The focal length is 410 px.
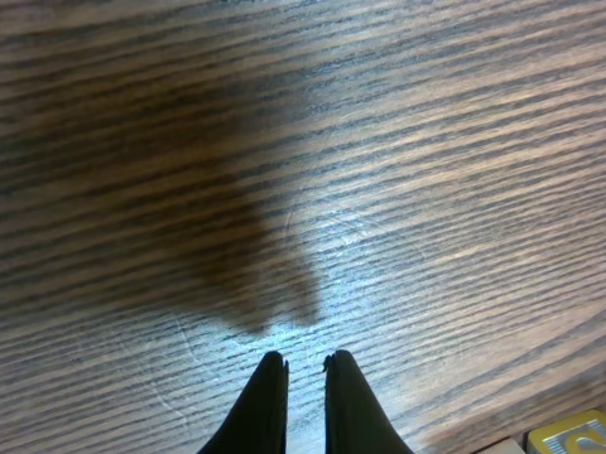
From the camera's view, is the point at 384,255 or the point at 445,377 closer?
the point at 384,255

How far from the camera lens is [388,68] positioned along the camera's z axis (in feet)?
0.279

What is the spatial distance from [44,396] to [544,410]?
0.156m

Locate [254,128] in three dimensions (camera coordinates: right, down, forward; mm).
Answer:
(-10, -20, 84)

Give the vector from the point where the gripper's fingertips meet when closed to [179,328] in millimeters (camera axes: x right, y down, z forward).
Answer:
(-28, -9, 4)

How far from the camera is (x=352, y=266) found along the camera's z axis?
10.2cm

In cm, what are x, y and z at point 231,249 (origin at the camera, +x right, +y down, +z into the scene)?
(-1.6, 0.5, 9.4)

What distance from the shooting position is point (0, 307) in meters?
0.088

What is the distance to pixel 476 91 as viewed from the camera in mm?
91

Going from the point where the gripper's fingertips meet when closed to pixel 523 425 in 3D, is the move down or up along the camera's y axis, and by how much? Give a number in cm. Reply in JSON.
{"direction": "down", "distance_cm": 3.6}

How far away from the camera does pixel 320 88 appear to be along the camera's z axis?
84 mm

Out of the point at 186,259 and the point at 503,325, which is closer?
the point at 186,259

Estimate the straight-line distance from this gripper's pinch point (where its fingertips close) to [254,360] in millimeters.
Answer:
17

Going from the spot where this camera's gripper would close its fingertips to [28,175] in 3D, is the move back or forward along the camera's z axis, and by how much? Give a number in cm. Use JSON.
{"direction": "back", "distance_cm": 1.7}

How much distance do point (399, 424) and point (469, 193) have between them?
0.254ft

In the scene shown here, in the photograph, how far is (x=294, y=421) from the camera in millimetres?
120

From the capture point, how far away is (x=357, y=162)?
0.092 m

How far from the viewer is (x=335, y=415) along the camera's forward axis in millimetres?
72

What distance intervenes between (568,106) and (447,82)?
0.109 ft

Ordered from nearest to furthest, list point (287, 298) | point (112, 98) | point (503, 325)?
1. point (112, 98)
2. point (287, 298)
3. point (503, 325)

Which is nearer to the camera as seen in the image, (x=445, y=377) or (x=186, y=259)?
(x=186, y=259)

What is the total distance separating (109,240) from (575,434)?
16.2cm

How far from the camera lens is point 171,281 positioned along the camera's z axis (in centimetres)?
9.4

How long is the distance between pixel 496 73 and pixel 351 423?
0.078 metres

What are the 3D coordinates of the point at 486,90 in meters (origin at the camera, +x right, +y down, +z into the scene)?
(0.041, -0.031, 0.091)

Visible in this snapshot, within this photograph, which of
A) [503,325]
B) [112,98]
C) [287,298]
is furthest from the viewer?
[503,325]
